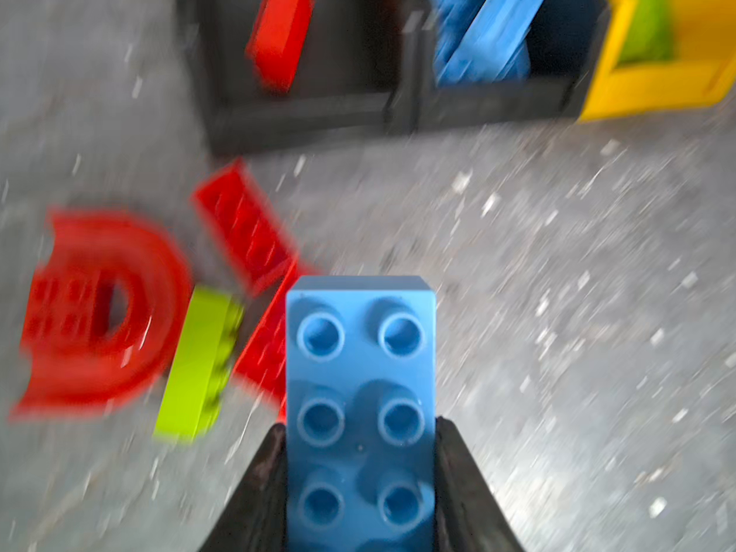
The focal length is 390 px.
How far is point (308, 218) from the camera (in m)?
0.250
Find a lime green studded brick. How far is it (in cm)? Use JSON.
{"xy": [198, 375], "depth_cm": 19.3}
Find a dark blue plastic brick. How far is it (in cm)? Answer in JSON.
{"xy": [358, 321], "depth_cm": 8.1}
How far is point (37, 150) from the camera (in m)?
0.235
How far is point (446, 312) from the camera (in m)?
0.251
